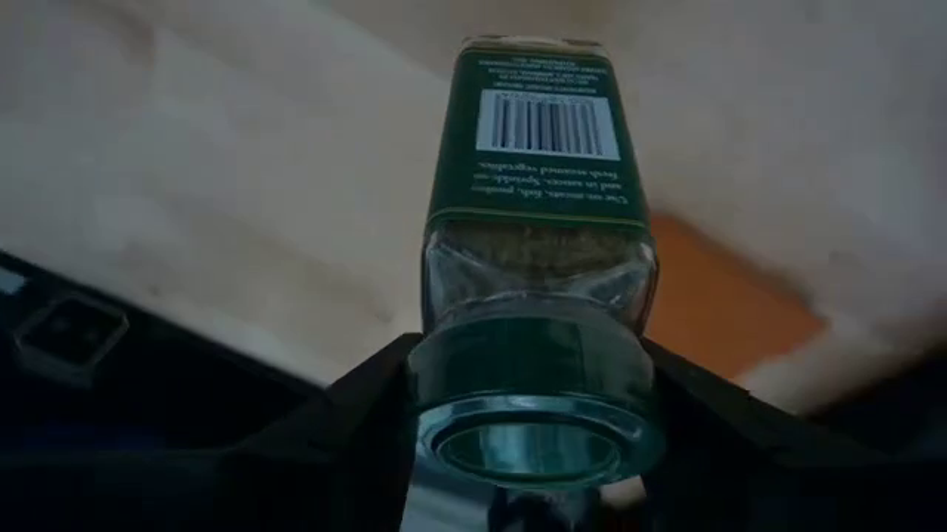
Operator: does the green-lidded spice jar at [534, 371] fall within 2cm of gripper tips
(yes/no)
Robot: No
